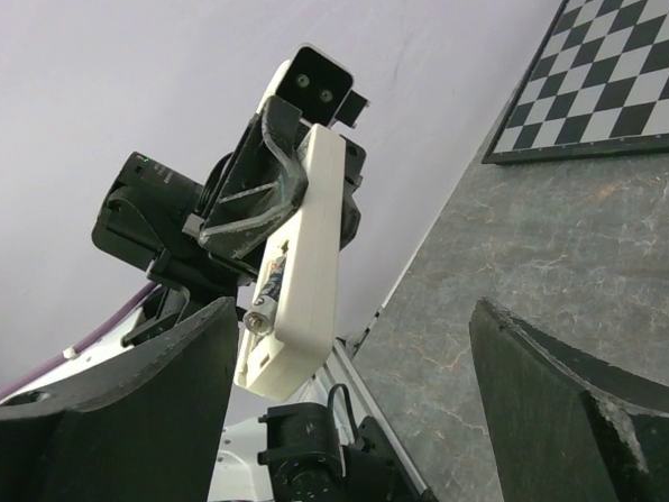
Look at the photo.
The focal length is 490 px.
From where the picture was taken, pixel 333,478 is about 451 mm away.
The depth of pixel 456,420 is 479 mm.
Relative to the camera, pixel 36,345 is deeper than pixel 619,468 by 633 mm.
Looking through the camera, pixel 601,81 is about 495 mm away.
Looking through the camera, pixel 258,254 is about 257 mm away.
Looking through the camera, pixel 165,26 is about 636 mm away.
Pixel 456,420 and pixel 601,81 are 383 mm apart.
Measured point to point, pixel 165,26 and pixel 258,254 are 511 mm apart.
